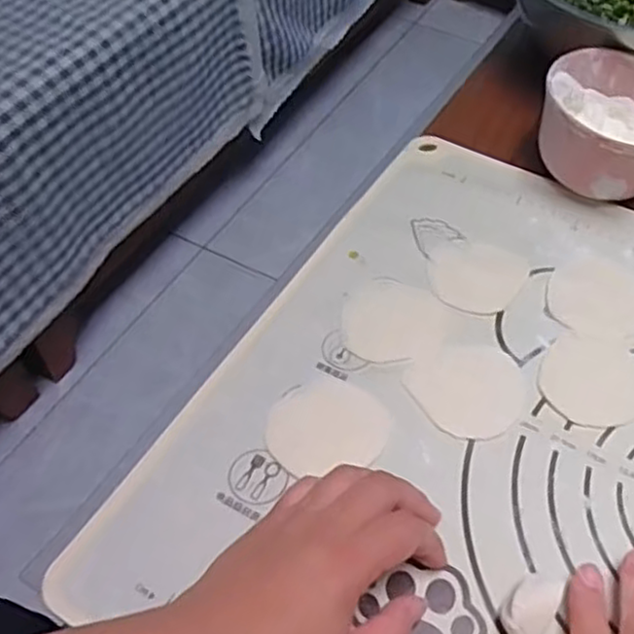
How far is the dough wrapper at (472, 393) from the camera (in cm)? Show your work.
Edges: (403, 382), (525, 382)
Actual size ≈ 7.9 cm
Apparent size = 525 - 403 = 122 px
Focal length ≈ 720 px
Distance = focal length × actual size / apparent size = 720 × 7.9 / 122 = 46.6 cm
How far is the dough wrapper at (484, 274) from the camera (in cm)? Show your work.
Edges: (427, 271), (529, 271)
Actual size ≈ 7.4 cm
Apparent size = 529 - 427 = 102 px
Distance = focal length × actual size / apparent size = 720 × 7.4 / 102 = 52.2 cm
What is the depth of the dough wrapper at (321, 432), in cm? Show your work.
Edges: (265, 428), (391, 428)
Actual size ≈ 7.8 cm
Apparent size = 391 - 265 = 126 px
Distance = focal length × actual size / apparent size = 720 × 7.8 / 126 = 44.6 cm
